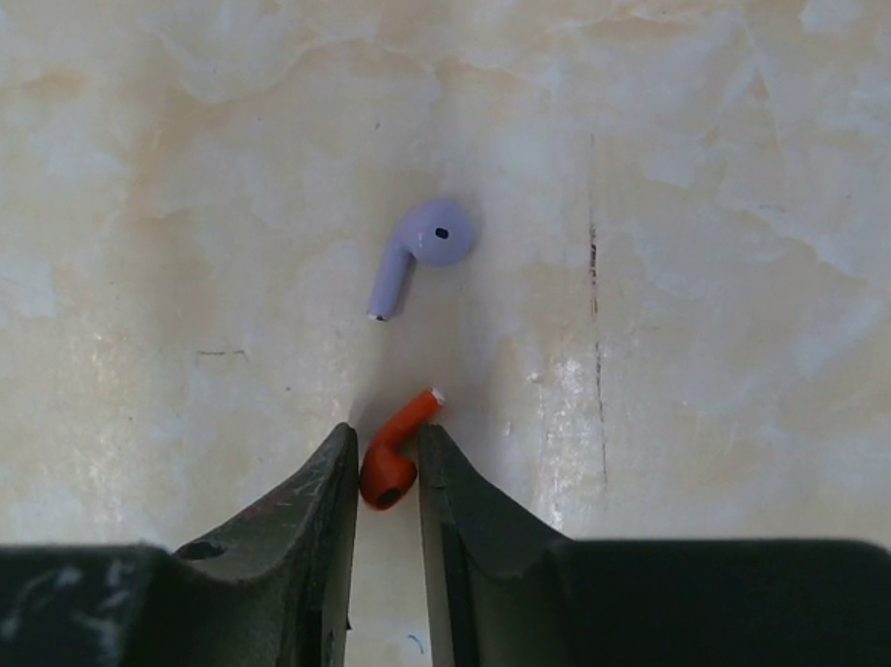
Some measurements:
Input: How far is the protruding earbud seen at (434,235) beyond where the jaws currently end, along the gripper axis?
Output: Around 0.028m forward.
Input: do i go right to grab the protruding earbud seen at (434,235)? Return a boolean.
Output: True
